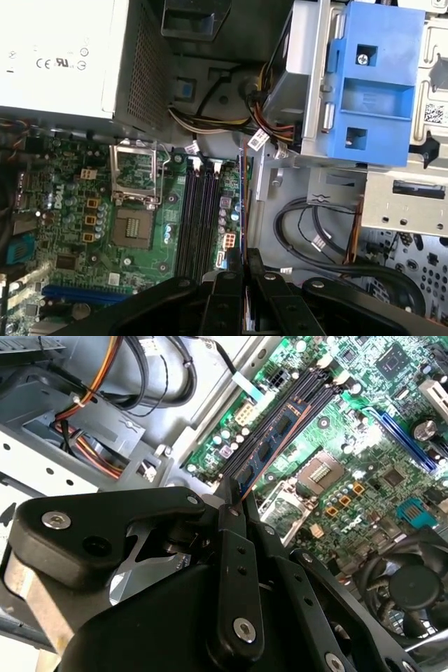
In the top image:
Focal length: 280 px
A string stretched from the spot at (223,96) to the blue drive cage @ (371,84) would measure 184 millimeters.
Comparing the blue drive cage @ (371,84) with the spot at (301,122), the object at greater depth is the spot at (301,122).
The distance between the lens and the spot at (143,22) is 178 millimeters.
